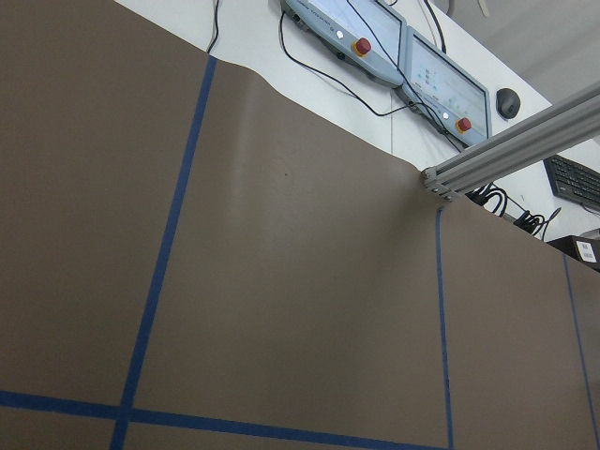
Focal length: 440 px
Estimate the extra distance from the camera to the spot at 245,35 compared with the spot at 210,321. (Unit: m) 0.306
Please report the distance between the lens and the spot at 234,367. (Unit: m) 0.415
Tell me: the spot at 250,287 or the spot at 426,36, which is nearer the camera? spot at 250,287
Give me the depth of the spot at 184,307. (Unit: m) 0.404
Camera distance of the spot at 421,410? (Unit: m) 0.533
how far away is the spot at 421,410 from the spot at 184,307
(Unit: m) 0.323
